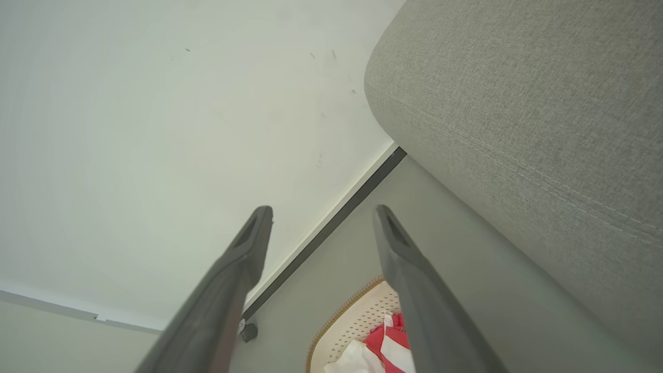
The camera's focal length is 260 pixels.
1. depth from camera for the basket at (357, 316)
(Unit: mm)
520 millimetres
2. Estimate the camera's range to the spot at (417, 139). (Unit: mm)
330 millimetres
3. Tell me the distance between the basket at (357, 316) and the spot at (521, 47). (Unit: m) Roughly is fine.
0.49 metres
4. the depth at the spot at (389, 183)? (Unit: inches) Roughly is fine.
30 inches
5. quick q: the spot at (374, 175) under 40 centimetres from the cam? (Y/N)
N
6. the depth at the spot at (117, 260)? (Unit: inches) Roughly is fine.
30 inches
